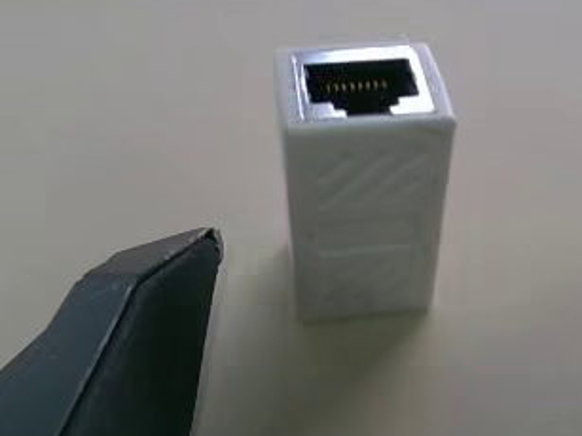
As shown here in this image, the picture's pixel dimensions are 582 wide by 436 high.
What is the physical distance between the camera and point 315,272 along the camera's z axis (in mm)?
105

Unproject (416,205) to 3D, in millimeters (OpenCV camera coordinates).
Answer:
(16, -2, 97)

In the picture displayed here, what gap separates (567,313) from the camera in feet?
0.35

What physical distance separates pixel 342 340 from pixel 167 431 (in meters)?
0.04

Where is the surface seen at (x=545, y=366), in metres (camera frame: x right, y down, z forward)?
(0.036, 0.021, 0.101)

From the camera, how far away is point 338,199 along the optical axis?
0.10 metres

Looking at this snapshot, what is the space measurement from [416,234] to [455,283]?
0.02m

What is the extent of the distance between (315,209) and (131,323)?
3.2 centimetres

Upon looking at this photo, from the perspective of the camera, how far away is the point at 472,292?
111 millimetres

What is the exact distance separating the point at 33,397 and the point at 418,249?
54 mm

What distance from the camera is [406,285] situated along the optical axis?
107mm

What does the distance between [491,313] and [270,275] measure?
0.03m

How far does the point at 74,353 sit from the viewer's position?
7.0 centimetres

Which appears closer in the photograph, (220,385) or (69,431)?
(69,431)

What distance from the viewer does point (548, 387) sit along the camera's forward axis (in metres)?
0.10

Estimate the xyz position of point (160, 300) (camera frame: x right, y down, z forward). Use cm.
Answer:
(-1.3, 0.9, 8.1)

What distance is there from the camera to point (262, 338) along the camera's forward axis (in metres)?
0.11

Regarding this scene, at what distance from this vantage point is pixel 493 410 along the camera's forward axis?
99 mm
